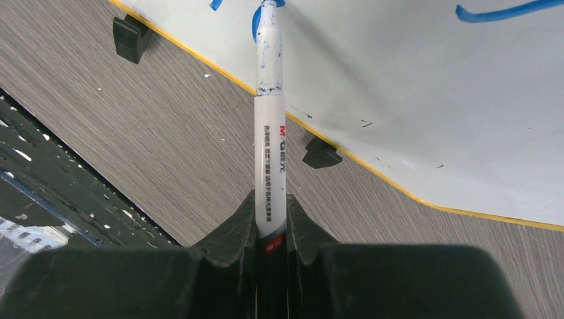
Give me the depth of pixel <422, 189>. (in centimeters) Answer in JSON. Answer: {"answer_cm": 19.4}
Looking at this photo, what's the depth of pixel <375, 14> in centimeters? Answer in JSON. Answer: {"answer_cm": 8.3}
What depth does the camera see pixel <251, 222> at in centimeters? Answer in JSON. Answer: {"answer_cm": 9.9}
Can you tell how far pixel <521, 119> is from the camera in centimeters? Answer in JSON. Answer: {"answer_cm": 9.0}
